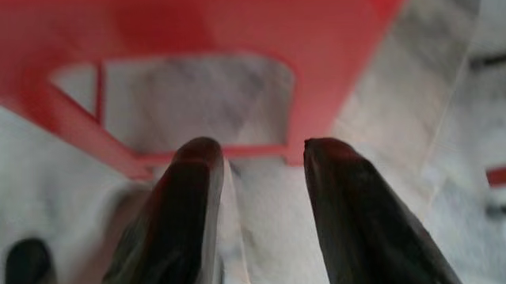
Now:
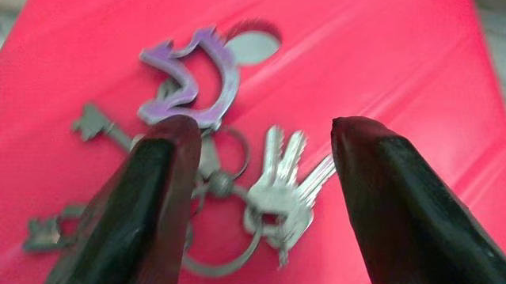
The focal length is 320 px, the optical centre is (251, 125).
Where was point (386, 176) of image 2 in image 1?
on the gripper
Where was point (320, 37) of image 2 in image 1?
out of view
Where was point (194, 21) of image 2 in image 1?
out of view
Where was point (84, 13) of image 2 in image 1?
out of view
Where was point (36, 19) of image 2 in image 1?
out of view
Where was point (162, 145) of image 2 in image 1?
on the gripper
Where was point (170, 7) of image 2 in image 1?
out of view
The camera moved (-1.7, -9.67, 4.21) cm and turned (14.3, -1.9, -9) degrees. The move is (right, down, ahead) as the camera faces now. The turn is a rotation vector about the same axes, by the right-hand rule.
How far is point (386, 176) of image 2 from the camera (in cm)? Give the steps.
In image 1: it moves with the camera, so can't triangulate
Depth by eye ≈ 6.5 cm
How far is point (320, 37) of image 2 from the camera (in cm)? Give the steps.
In image 1: out of view, so can't triangulate
Depth by eye ≈ 16.4 cm
